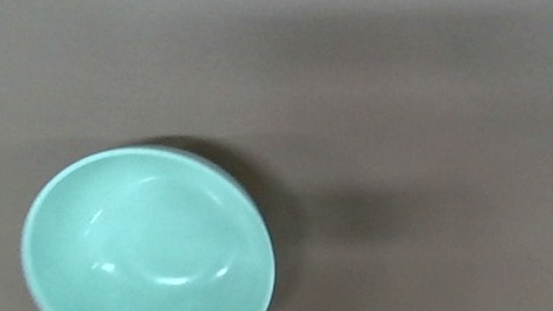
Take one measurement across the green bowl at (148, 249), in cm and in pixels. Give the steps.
Real size ≈ 13.7 cm
Edges: (22, 259), (274, 259)
Size in the image = 274 - 22 = 252 px
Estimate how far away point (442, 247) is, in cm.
39.4
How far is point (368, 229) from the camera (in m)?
0.39
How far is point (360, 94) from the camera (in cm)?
35.6
